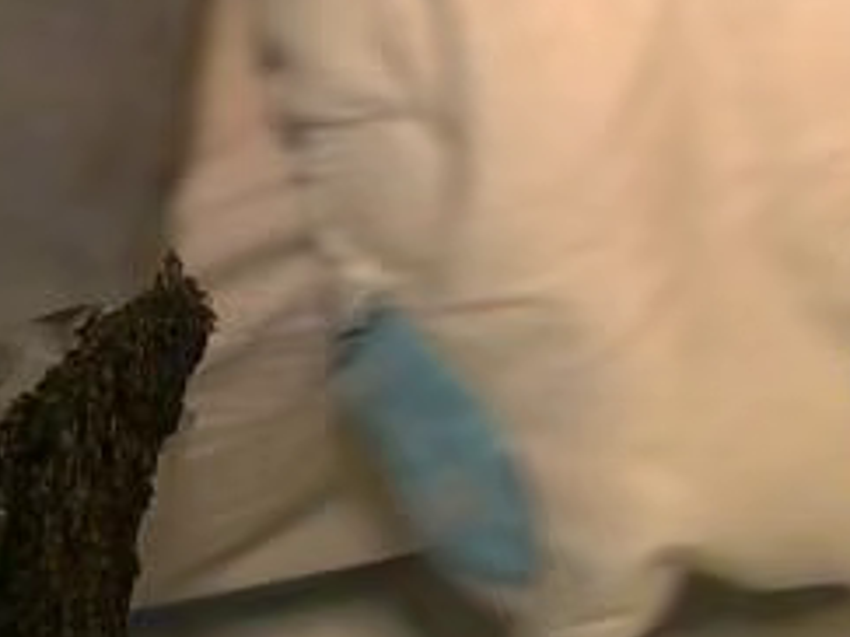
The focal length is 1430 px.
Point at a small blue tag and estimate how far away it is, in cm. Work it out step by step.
Position in the image: (431, 449)
Endpoints: (357, 312), (521, 597)
Size in the image = √((521 − 357)² + (597 − 312)²) = 329 px
True size ≈ 7.5 cm
Depth = focal length × true size ÷ size in the image = 1430 × 7.5 ÷ 329 = 32.6 cm
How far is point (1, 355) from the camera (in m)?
0.088
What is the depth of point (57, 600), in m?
0.083
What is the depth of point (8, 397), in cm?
8.2
